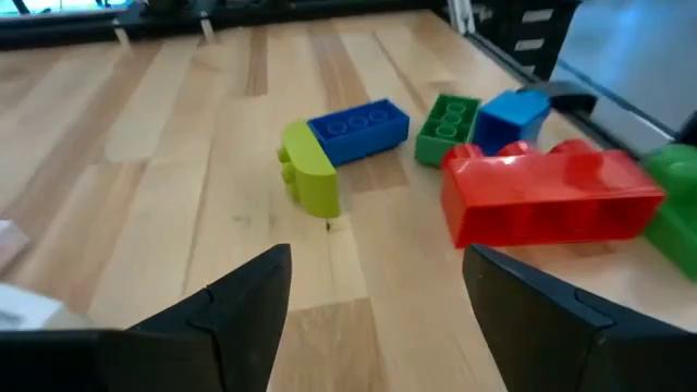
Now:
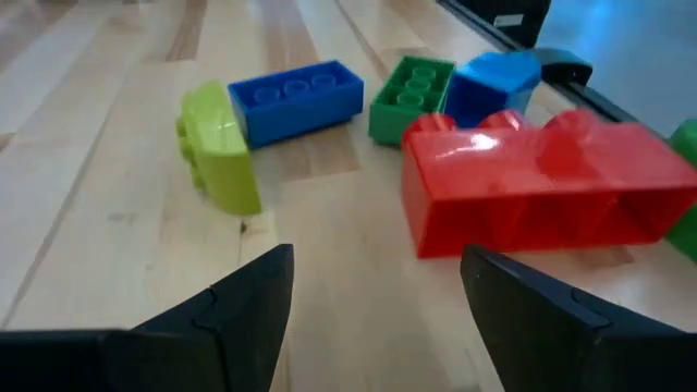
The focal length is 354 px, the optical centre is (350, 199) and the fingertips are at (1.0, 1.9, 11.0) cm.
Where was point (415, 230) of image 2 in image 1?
[453, 228]
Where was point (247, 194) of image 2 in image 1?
[332, 203]
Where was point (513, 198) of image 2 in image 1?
[524, 205]
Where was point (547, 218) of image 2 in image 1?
[550, 219]
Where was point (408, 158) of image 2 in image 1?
[447, 177]
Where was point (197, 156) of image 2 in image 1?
[297, 176]
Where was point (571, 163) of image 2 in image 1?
[567, 180]
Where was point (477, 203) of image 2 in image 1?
[498, 208]
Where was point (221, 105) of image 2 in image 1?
[309, 138]
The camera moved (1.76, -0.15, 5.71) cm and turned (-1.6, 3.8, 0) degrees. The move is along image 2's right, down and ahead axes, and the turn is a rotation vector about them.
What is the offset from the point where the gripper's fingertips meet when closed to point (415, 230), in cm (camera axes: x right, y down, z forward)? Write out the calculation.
In image 1: (453, 228)
Lens distortion: small
Corrected for the turn = (453, 228) rotated by (1.6, -3.8, 0) degrees = (428, 218)
Shift in x = 428 - 415 = 13 px
Pixels from centre = 428 - 350 = 78 px
Depth = (focal length * move right - pixels from centre * move ahead) / shift = (354 * 1.76 - 78 * 5.71) / 13 = (623.04 - 445.38) / 13 = 177.66 / 13 = 13.7 cm
Right of the camera = (x - centre x) * depth / focal length = (415 - 350) * 13.7 / 354 = 2.5 cm
Down from the camera = (y - centre y) * depth / focal length = (230 - 199) * 13.7 / 354 = 1.2 cm
Offset = (right, down, depth) - fingertips = (2.5, 1.2, 13.7) - (1.0, 1.9, 11.0) = (1.5, -0.7, 2.7) cm
Is that point where the fingertips would close? no
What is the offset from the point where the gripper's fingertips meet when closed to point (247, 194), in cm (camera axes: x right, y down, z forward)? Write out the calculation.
In image 1: (332, 203)
Lens distortion: small
Corrected for the turn = (332, 203) rotated by (1.6, -3.8, 0) degrees = (308, 193)
Shift in x = 308 - 247 = 61 px
Pixels from centre = 308 - 350 = -42 px
Depth = (focal length * move right - pixels from centre * move ahead) / shift = (354 * 1.76 - (-42) * 5.71) / 61 = (623.04 - (-239.82)) / 61 = 862.86 / 61 = 14.1 cm
Right of the camera = (x - centre x) * depth / focal length = (247 - 350) * 14.1 / 354 = -4.1 cm
Down from the camera = (y - centre y) * depth / focal length = (194 - 199) * 14.1 / 354 = -0.2 cm
Offset = (right, down, depth) - fingertips = (-4.1, -0.2, 14.1) - (1.0, 1.9, 11.0) = (-5.1, -2.1, 3.1) cm
Is that point where the fingertips would close? no
